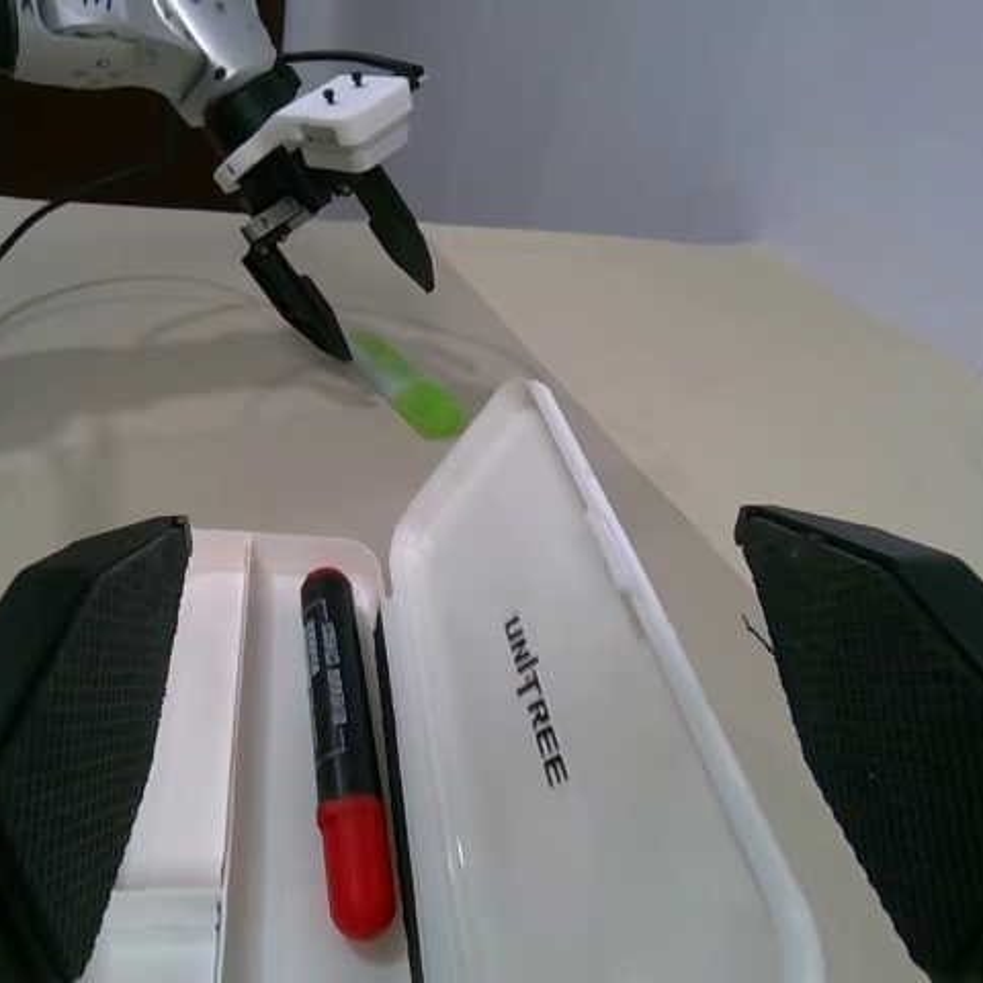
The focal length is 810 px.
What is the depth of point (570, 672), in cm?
20.4
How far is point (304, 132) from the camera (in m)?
0.35
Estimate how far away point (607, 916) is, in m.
0.17
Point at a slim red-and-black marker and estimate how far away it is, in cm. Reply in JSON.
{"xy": [351, 809], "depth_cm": 21.7}
